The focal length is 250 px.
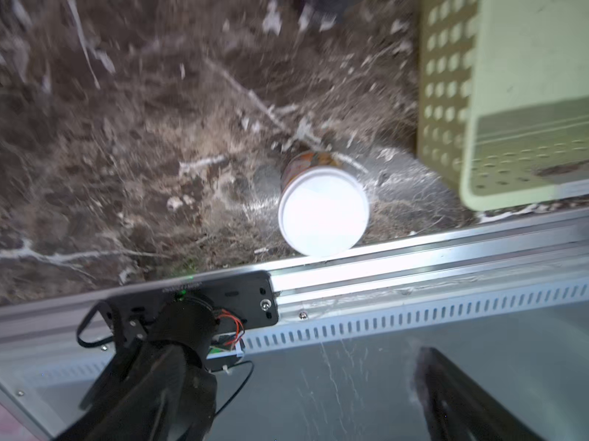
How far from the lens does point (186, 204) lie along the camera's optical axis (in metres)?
0.25

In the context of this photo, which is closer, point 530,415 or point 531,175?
point 531,175

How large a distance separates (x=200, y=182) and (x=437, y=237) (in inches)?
10.22

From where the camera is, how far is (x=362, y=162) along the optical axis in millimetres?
239

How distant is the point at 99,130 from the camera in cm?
22.1

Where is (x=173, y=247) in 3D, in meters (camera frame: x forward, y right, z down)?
(0.269, -0.129, 0.028)

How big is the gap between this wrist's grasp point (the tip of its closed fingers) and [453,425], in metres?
0.05

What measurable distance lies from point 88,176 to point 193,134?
0.355 feet

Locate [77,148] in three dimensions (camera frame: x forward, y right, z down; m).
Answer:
(0.227, -0.195, -0.061)

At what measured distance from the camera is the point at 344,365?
347mm

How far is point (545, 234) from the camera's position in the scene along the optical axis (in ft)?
0.90

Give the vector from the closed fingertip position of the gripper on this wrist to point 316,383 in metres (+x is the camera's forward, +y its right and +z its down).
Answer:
(0.264, 0.029, 0.172)

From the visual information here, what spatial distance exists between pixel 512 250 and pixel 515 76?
0.586 feet

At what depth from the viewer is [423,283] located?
29.7 centimetres

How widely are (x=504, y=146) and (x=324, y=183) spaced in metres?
0.20

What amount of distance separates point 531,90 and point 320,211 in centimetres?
22.0

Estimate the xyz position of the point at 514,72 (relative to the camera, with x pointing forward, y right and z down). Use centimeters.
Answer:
(20.7, 19.0, -11.9)

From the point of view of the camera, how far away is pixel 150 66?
204 millimetres

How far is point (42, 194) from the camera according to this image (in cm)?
24.2

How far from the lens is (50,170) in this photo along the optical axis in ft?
0.77

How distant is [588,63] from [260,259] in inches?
13.57

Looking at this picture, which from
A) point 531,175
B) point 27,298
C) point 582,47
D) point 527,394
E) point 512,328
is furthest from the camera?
point 527,394

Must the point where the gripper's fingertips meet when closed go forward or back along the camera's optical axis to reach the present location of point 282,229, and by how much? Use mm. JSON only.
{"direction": "forward", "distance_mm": 88}

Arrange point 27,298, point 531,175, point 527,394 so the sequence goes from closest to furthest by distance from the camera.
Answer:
point 531,175
point 27,298
point 527,394

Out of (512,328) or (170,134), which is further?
(512,328)

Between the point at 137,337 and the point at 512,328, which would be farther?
the point at 512,328

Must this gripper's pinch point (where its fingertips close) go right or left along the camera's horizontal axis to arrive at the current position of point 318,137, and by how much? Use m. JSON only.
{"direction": "right", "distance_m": 0.020}
